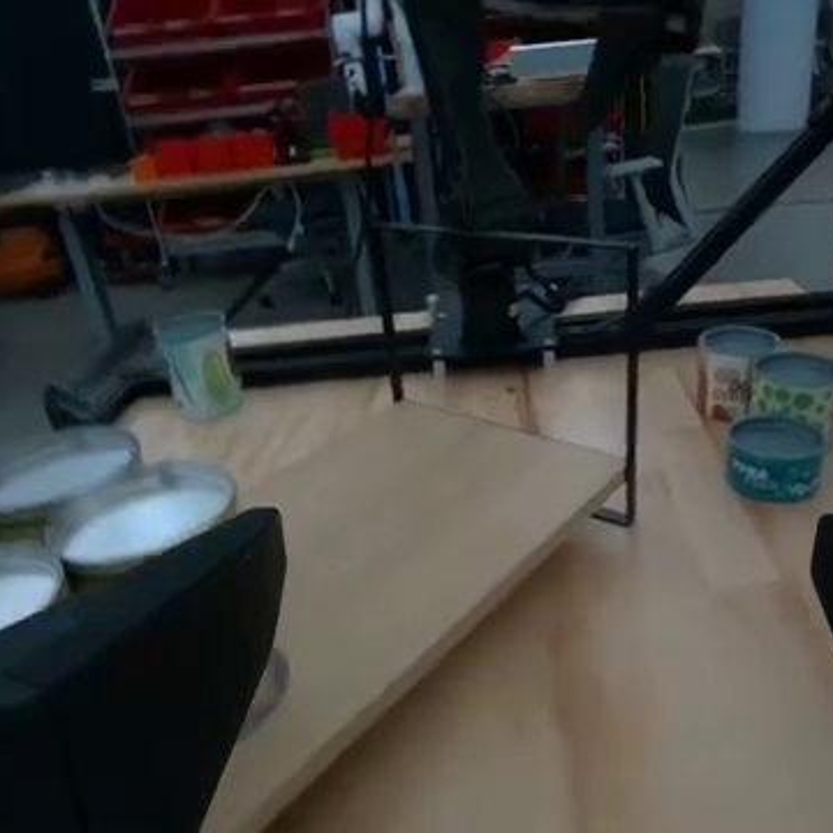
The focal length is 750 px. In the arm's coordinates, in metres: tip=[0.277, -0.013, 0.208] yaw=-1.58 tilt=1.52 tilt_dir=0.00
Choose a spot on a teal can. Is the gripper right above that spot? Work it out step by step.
Teal can: pixel (776, 461)
Where the gripper would land: below the image
Gap right in the image ~ 0.159 m
Gap up in the image ~ 0.352 m
Image right, in the arm's axes = (cos(yaw), sin(yaw)) = (cos(-1.58), sin(-1.58)) = (-0.009, -1.000)
Image up, in the arm's axes = (-sin(yaw), cos(yaw)) = (1.000, -0.009)
Move = gap right * image right + gap up * image up = 0.159 * (-0.009, -1.000) + 0.352 * (1.000, -0.009) = (0.351, -0.162) m
Goal = tip + move = (0.277, -0.013) + (0.351, -0.162) = (0.628, -0.175) m
Length of the move = sqrt(0.351**2 + (-0.162)**2) = 0.387 m
Lined up (within 0.02 m)? 0.387 >= 0.02, so no
